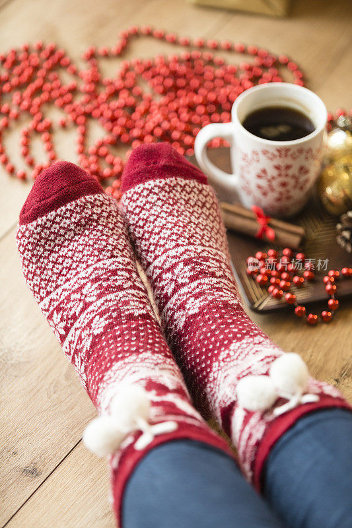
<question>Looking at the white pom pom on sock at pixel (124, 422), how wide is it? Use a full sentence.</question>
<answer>To grasp the white pom pom on sock at pixel (124, 422), the gripper must open about 35 millimetres.</answer>
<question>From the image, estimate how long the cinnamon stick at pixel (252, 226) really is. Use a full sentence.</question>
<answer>Lengthwise, the cinnamon stick at pixel (252, 226) comes in at around 76 millimetres.</answer>
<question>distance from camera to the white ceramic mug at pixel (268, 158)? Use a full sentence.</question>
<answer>The camera sees the white ceramic mug at pixel (268, 158) at a depth of 587 millimetres.</answer>
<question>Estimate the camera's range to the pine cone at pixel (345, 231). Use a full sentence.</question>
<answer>Along the camera's viewing axis, the pine cone at pixel (345, 231) is 614 millimetres out.</answer>
